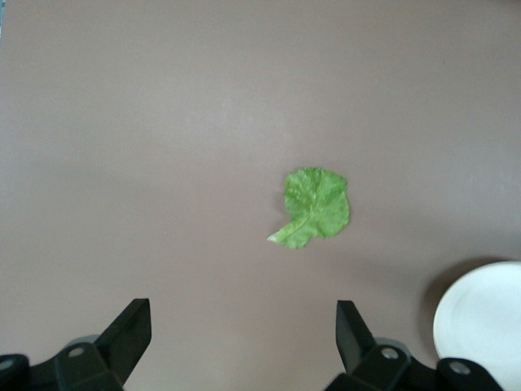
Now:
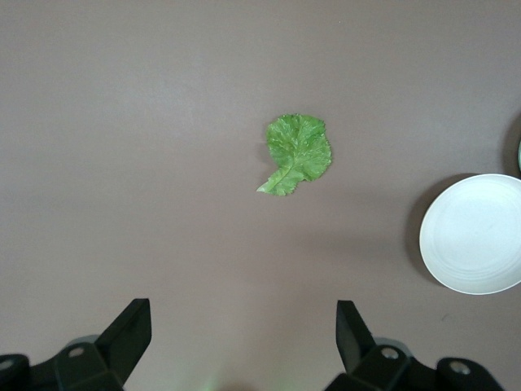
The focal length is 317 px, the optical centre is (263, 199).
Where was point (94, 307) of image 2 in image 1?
[91, 325]
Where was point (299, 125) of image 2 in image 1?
[319, 179]
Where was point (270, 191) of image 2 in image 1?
[281, 242]
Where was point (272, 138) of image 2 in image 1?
[290, 189]
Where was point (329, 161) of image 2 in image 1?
[346, 221]
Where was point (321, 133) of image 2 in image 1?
[342, 192]
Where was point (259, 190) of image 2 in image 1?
[269, 238]
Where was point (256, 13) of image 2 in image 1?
[291, 63]
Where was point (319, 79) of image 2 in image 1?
[347, 136]
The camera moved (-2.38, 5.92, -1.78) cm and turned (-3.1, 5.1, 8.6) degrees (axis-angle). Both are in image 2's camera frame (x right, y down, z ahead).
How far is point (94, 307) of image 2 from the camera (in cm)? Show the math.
Match in image 1: (91, 325)
Lens distortion: small
Without the rotation = (91, 325) rotated by (3.1, -5.1, -8.6) degrees = (78, 338)
Shift in y = 338 - 307 = 31 px
Pixels from centre = 338 - 199 = 139 px
Depth = (focal length · move down - pixels from centre · move ahead) / shift = (317 · 5.92 - 139 · (-1.78)) / 31 = (1876.64 - (-247.42)) / 31 = 2124.06 / 31 = 68.5 cm
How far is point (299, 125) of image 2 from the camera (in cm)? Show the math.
Match in image 1: (319, 179)
Lens distortion: small
Without the rotation = (319, 179) rotated by (3.1, -5.1, -8.6) degrees = (286, 156)
Shift in y = 156 - 125 = 31 px
Pixels from centre = 156 - 199 = -43 px
Depth = (focal length · move down - pixels from centre · move ahead) / shift = (317 · 5.92 - (-43) · (-1.78)) / 31 = (1876.64 - 76.54) / 31 = 1800.1 / 31 = 58.1 cm
